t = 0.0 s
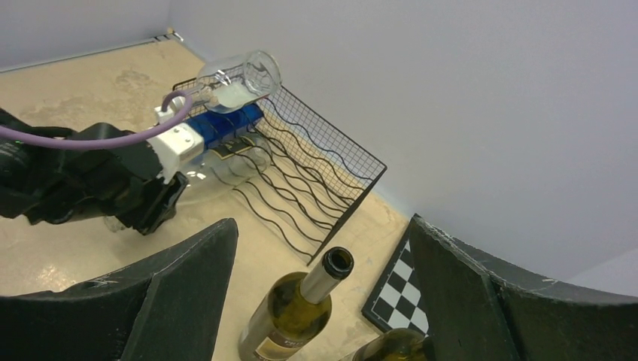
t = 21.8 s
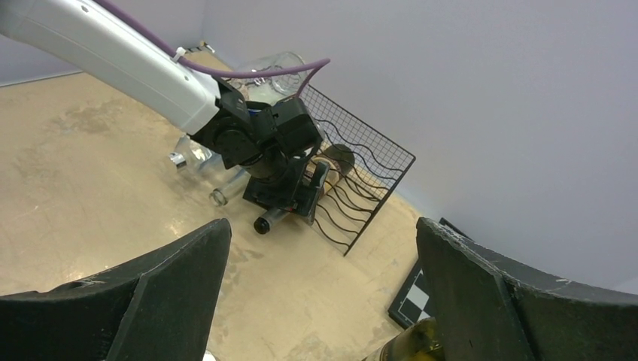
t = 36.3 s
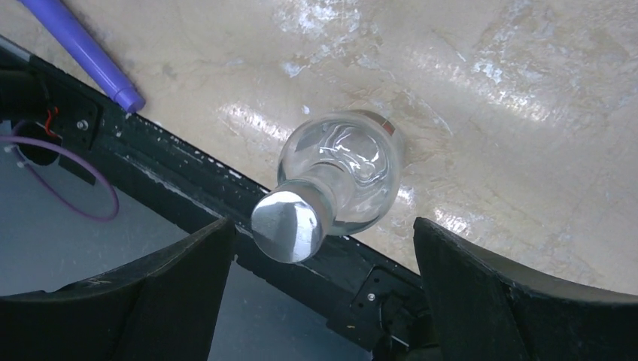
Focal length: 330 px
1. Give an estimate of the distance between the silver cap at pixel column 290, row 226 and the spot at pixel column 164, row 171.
About 35.8 cm
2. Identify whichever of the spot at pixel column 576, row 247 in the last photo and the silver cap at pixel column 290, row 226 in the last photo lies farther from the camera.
The spot at pixel column 576, row 247 in the last photo
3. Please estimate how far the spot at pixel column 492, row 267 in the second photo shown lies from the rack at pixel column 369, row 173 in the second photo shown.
About 72.7 cm
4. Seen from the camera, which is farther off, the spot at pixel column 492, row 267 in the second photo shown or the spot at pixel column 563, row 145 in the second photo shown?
The spot at pixel column 563, row 145 in the second photo shown
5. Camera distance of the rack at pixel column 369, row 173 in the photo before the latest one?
About 80.9 cm
